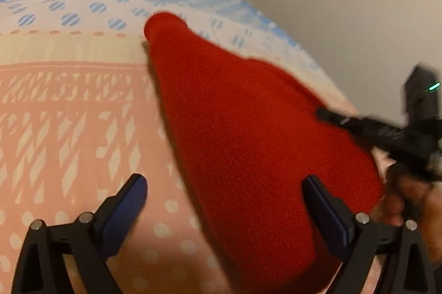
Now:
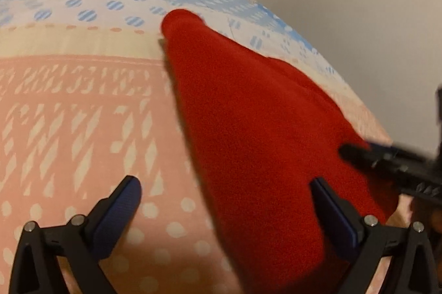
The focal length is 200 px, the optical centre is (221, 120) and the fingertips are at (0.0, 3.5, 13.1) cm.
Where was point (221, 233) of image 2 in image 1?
[210, 233]
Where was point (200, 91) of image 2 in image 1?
[183, 94]
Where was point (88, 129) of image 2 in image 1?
[74, 136]
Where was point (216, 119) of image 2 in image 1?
[200, 121]
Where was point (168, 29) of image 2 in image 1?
[151, 32]
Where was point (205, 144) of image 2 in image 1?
[189, 146]
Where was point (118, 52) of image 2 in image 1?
[101, 57]
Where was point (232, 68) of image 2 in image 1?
[214, 70]
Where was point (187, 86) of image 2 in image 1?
[170, 89]
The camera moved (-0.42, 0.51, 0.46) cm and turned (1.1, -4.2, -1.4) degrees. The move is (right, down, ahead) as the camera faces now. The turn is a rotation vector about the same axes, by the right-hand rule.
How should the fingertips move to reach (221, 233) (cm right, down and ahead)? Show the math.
In image 1: (210, 233)
Lens distortion: too large to triangulate
Depth by eye ~ 11.2 cm
Right of the camera ~ 0.0 cm
Down from the camera ~ 7.2 cm
Offset = (right, down, depth) - fingertips = (0.0, 7.2, 11.2) - (0.0, 3.5, 13.1) = (0.0, 3.7, -1.9) cm
If I closed now, would that point be between the fingertips? no
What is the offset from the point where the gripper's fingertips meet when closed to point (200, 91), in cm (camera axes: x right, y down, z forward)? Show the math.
In image 1: (183, 94)
Lens distortion: small
Corrected for the turn = (183, 94) rotated by (-1.1, 4.2, 1.4) degrees = (199, 97)
Parallax in y = 97 - 91 = 6 px, too small to triangulate
Depth by eye ~ 14.1 cm
Right of the camera = (x - centre x) * depth / focal length = (200 - 221) * 14.1 / 200 = -1.5 cm
Down from the camera = (y - centre y) * depth / focal length = (91 - 120) * 14.1 / 200 = -2.0 cm
Offset = (right, down, depth) - fingertips = (-1.5, -2.0, 14.1) - (0.0, 3.5, 13.1) = (-1.5, -5.5, 1.0) cm
If I closed now, would that point be between the fingertips? no
